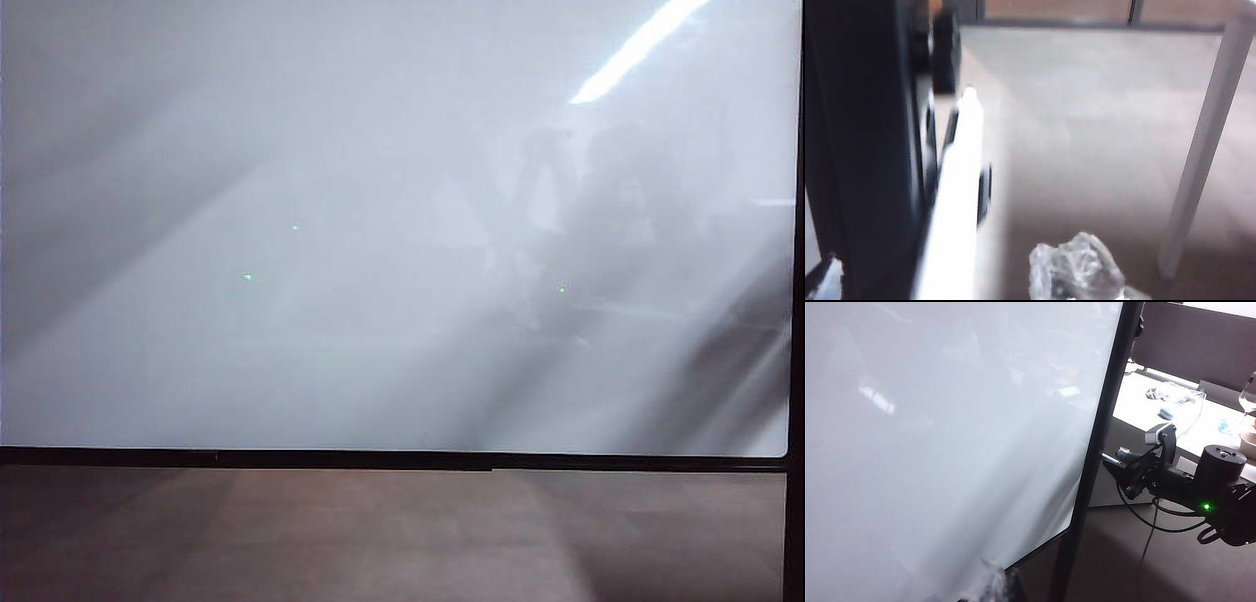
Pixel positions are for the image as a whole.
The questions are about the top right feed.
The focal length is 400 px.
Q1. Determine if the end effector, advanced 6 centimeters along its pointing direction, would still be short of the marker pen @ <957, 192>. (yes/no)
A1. no

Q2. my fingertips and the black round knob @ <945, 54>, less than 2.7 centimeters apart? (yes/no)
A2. no

